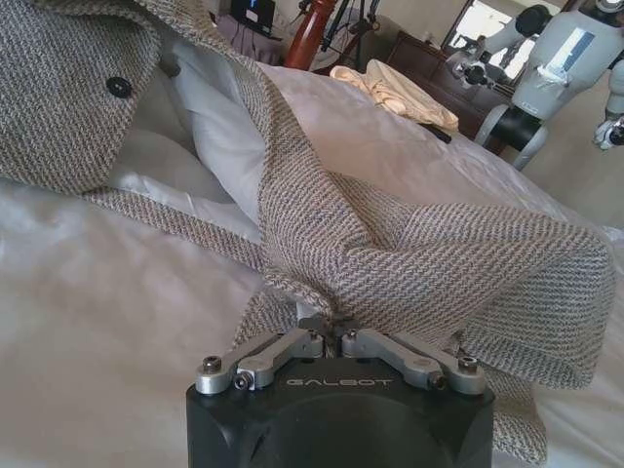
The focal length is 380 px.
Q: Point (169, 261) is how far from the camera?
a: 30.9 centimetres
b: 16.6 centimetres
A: a
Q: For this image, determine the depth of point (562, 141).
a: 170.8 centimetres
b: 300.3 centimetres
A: b
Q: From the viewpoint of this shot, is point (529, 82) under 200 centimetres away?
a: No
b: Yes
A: b
